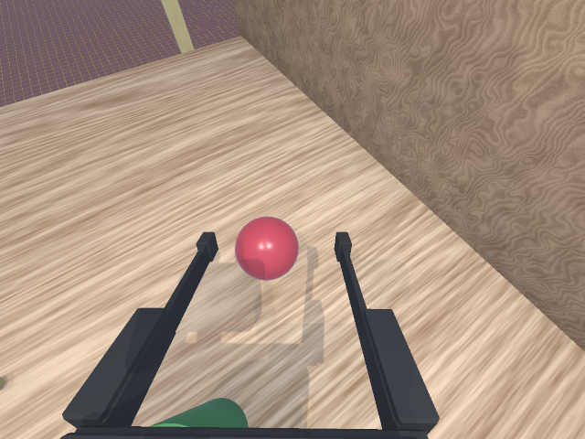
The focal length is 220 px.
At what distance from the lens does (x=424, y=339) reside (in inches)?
8.83

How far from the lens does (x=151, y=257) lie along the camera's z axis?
260 millimetres

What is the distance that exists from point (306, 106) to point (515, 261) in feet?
1.185

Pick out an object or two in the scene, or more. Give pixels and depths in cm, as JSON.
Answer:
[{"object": "ball", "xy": [266, 248], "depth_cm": 19.9}]

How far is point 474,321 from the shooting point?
9.17 inches

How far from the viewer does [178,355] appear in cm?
21.5

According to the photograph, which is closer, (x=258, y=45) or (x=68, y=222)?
(x=68, y=222)

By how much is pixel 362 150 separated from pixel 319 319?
255 millimetres

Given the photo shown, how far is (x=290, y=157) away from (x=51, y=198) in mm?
330

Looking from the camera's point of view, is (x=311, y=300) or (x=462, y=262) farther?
(x=462, y=262)

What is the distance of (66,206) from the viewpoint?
0.289 m

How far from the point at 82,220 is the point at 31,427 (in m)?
0.205

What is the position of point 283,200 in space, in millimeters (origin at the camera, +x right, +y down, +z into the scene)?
(-12, -26, 298)

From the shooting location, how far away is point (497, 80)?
17.7 cm

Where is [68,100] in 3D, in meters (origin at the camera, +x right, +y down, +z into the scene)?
(-0.398, -0.212, 0.388)

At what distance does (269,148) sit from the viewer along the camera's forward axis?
1.122 ft

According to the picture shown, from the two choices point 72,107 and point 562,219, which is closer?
point 562,219

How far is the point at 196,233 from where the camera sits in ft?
0.900
